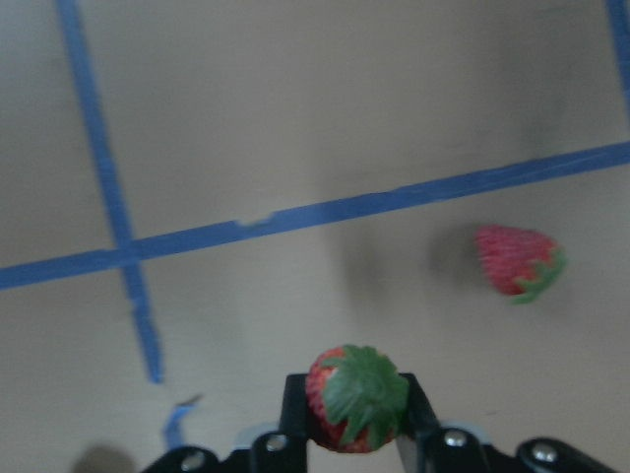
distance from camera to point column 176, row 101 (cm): 20.6
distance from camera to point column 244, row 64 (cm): 20.5
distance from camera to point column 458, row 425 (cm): 21.3
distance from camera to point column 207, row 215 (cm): 21.0
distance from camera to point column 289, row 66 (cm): 20.5
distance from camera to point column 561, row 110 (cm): 20.6
